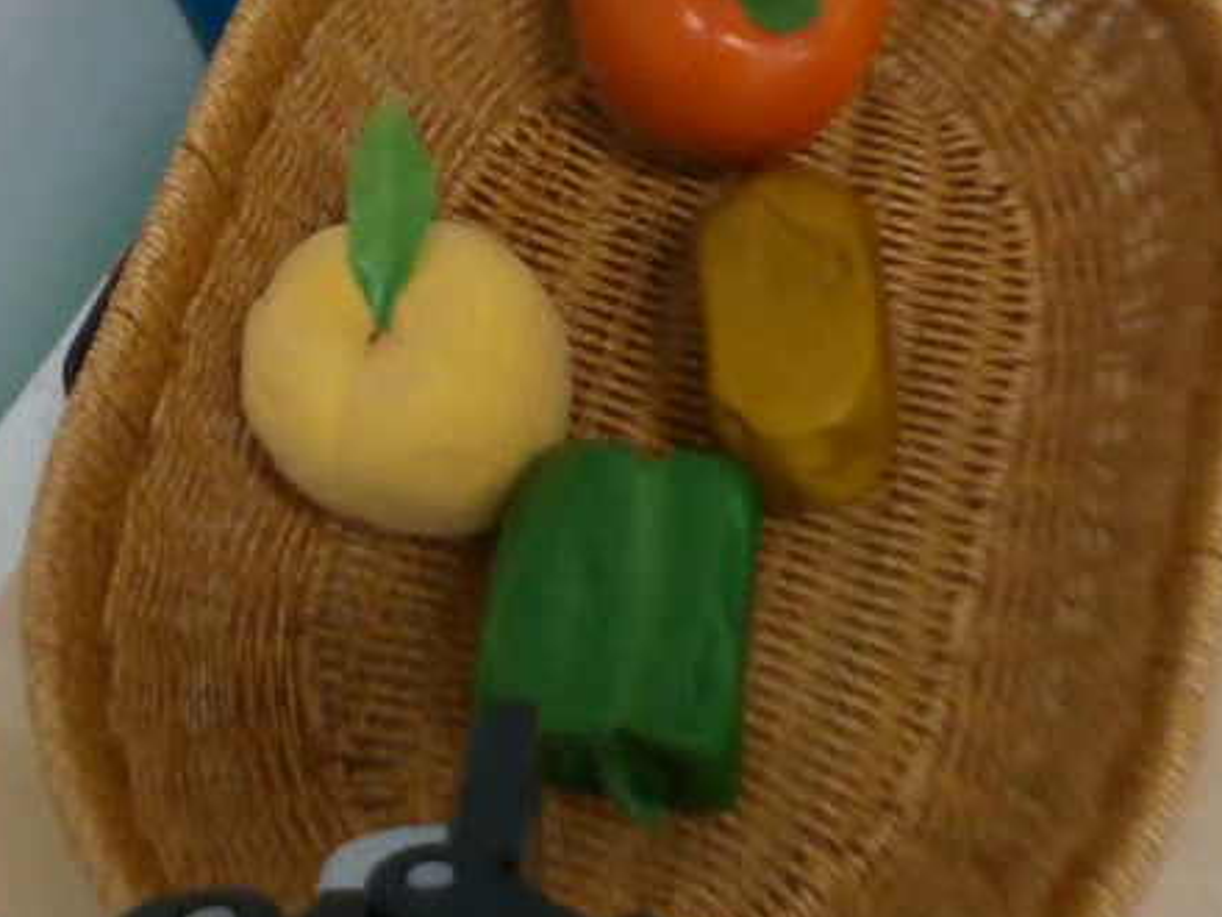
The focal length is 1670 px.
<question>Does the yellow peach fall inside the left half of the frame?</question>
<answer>yes</answer>
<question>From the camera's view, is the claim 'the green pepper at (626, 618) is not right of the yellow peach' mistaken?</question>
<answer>yes</answer>
